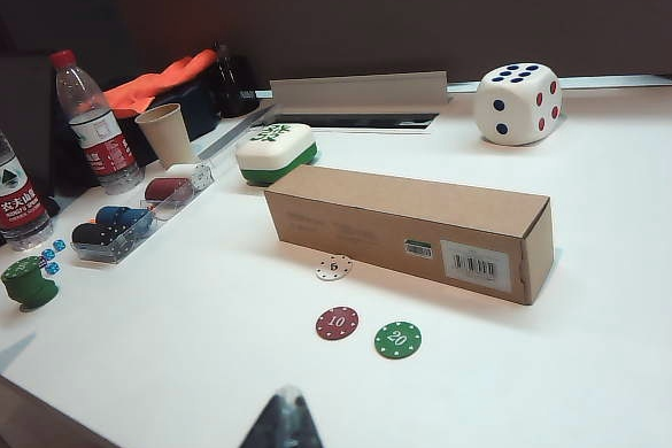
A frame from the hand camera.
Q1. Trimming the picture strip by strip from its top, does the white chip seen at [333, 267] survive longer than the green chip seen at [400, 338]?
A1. no

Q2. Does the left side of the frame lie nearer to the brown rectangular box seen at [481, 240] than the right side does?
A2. no

